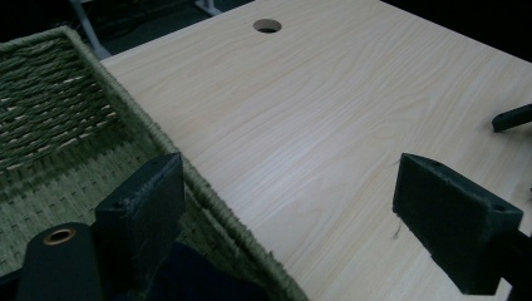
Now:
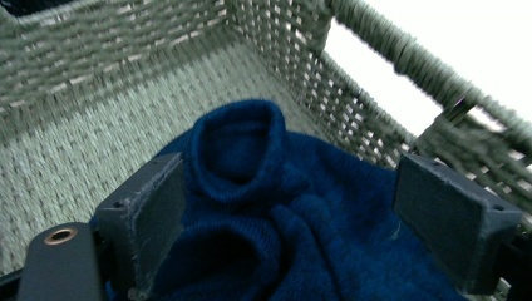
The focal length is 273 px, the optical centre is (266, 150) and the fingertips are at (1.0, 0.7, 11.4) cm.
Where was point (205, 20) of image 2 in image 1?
[93, 123]
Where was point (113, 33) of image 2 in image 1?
out of view
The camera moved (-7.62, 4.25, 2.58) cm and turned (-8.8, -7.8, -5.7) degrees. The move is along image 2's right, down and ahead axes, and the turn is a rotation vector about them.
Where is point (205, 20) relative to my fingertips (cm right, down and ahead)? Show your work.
In image 1: (93, 123)
Lens distortion: small
Corrected for the turn = (93, 123) rotated by (8.8, 7.8, 5.7) degrees = (142, 68)
Parallax in x = 142 - 205 = -63 px
Pixels from centre = 142 - 266 = -124 px
Depth = (focal length * move right - pixels from centre * move ahead) / parallax = (273 * (-7.62) - (-124) * 2.58) / (-63) = (-2080.26 - (-319.92)) / (-63) = -1760.34 / (-63) = 27.9 cm
Right of the camera = (x - centre x) * depth / focal length = (205 - 266) * 27.9 / 273 = -6.2 cm
Down from the camera = (y - centre y) * depth / focal length = (20 - 150) * 27.9 / 273 = -13.3 cm
From the fingertips = (right, down, depth) - fingertips = (-6.2, -13.3, 27.9) - (1.0, 0.7, 11.4) = (-7.2, -14.0, 16.5) cm
Between the fingers? no
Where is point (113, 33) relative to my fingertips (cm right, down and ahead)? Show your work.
In image 1: out of view, so can't triangulate
Depth by eye: about 24.2 cm
Right of the camera: about -13.7 cm
Down from the camera: about -10.5 cm
From the fingertips = (right, down, depth) - fingertips = (-13.7, -10.5, 24.2) - (1.0, 0.7, 11.4) = (-14.7, -11.2, 12.8) cm
Between the fingers? no
